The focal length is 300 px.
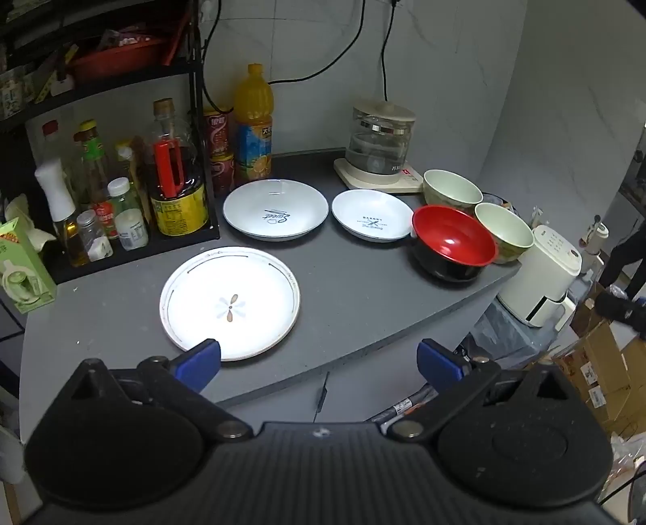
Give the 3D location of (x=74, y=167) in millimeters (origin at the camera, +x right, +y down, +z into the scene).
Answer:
(-443, -196, 397)

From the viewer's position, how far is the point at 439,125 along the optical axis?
844 millimetres

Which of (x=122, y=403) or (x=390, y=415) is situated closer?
(x=122, y=403)

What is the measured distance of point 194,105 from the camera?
0.49 metres

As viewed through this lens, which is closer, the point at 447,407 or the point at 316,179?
the point at 447,407

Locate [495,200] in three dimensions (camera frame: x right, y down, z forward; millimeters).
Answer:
(643, -275, 967)

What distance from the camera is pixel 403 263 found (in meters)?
0.53

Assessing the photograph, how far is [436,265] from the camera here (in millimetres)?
457

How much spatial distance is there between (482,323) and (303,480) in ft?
3.07

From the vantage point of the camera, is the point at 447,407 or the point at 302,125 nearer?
the point at 447,407

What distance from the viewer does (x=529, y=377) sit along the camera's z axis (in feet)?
0.26

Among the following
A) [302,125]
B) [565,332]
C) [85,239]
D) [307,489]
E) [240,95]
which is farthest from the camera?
[565,332]

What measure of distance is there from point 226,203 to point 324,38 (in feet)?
1.40

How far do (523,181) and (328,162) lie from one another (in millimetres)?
796

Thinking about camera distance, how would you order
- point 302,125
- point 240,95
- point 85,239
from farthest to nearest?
point 302,125 → point 240,95 → point 85,239

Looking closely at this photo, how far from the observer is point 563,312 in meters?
0.70

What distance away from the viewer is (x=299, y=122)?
656 mm

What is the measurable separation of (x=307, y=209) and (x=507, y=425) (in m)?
0.56

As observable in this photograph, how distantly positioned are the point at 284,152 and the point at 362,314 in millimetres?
456

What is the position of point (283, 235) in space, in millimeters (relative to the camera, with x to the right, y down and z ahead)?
(-60, -66, 501)

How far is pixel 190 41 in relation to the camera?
31.8 centimetres

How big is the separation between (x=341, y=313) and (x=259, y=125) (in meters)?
0.38

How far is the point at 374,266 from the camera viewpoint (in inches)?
20.39
